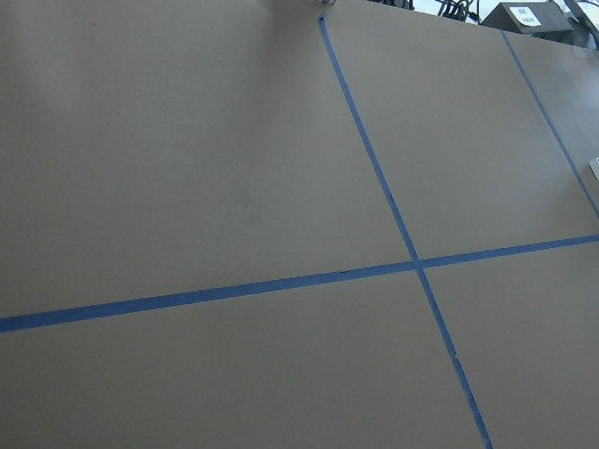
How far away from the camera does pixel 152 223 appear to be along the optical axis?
447mm

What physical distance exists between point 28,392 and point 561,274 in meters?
0.606

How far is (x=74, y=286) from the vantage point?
0.395 m

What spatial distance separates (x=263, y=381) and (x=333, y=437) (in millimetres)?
74

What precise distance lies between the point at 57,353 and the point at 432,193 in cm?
43.2

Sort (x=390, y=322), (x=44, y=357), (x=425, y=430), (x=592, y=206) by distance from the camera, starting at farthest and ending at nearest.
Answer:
(x=592, y=206)
(x=390, y=322)
(x=425, y=430)
(x=44, y=357)

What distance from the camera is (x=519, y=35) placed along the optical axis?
940 millimetres

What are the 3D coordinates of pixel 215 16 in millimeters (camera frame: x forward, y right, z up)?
(600, -92, 229)

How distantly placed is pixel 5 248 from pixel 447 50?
0.657 m

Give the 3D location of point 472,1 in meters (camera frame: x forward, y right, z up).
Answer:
(1.078, 0.351, 0.452)

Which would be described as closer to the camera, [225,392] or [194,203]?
[225,392]

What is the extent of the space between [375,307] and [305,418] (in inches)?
5.22

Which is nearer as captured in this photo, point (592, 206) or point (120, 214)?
point (120, 214)

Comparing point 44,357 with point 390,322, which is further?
point 390,322

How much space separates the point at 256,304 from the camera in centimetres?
45.3

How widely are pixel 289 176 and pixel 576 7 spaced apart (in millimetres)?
1123

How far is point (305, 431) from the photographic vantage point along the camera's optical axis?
0.419m

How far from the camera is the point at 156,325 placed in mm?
407

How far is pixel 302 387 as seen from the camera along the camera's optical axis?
435 millimetres

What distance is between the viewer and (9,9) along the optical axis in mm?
483

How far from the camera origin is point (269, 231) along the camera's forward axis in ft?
1.626

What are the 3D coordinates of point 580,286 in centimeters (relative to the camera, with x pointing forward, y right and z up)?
(67.6, 36.7, -8.1)

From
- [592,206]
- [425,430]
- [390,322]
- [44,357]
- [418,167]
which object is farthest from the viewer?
[592,206]
